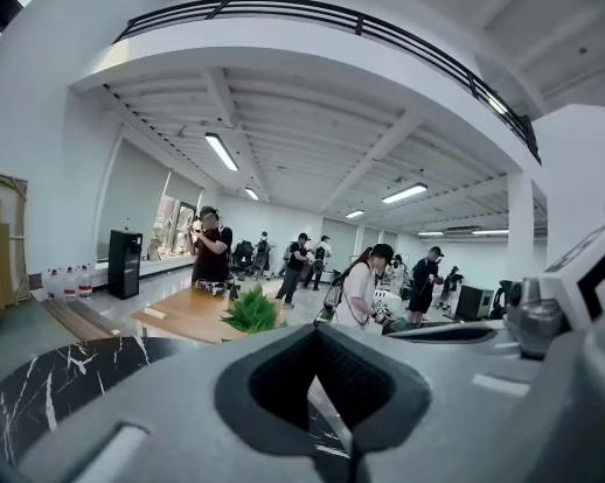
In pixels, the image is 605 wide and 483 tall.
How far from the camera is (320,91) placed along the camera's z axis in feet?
4.679

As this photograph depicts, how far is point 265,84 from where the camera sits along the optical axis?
1.430 meters

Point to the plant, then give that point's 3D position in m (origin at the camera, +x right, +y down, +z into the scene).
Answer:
(252, 310), at (-0.131, 0.180, 0.437)

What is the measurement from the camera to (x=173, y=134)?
103.04 inches

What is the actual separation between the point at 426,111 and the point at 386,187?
244.6 centimetres

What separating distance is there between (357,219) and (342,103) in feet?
12.320

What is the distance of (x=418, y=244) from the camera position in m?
4.892

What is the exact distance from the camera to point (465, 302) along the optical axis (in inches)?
81.30

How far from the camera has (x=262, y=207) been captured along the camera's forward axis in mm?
5249

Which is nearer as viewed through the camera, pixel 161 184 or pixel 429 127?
pixel 429 127

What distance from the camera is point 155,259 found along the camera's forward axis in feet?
11.425

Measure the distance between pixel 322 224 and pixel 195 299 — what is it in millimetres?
4083

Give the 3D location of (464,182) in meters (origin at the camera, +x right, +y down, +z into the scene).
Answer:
(2.711, -1.015, 2.213)

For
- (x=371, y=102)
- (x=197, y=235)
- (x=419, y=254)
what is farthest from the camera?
(x=419, y=254)

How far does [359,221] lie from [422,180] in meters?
2.448

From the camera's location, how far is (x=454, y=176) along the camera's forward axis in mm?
2168

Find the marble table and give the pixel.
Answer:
[61,378]

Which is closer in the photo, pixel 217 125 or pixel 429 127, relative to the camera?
pixel 429 127

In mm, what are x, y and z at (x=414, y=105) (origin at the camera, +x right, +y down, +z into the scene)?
(878, -1110, 1051)
